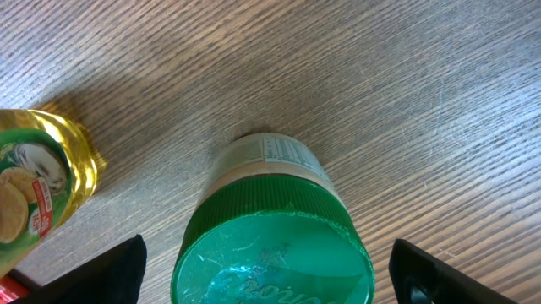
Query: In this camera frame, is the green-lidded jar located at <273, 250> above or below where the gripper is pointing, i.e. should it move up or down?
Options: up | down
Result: up
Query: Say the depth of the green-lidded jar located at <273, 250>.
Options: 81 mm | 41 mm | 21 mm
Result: 81 mm
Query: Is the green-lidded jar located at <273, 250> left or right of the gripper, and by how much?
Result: right 2 mm
